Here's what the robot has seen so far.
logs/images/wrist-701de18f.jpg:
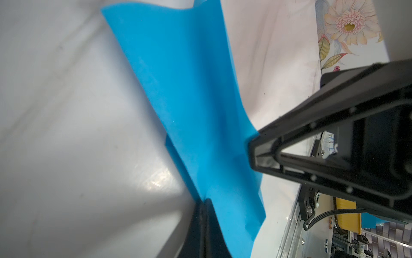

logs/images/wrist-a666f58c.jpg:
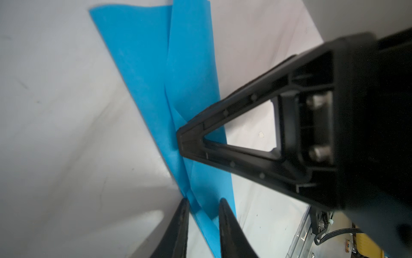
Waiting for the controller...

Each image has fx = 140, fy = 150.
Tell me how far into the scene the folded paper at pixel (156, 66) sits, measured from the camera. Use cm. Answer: 8.4 centimeters
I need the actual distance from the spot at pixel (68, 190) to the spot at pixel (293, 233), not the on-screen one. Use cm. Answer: 28.0 centimeters
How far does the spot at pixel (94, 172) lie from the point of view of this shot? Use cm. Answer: 6.7 centimeters
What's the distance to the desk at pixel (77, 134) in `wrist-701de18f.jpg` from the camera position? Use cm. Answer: 5.4 centimeters
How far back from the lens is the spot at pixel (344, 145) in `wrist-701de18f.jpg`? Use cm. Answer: 8.6 centimeters
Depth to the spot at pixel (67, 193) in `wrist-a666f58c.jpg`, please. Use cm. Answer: 6.1 centimeters
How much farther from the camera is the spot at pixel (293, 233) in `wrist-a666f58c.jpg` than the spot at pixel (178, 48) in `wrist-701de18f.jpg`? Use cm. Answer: 14.6 centimeters
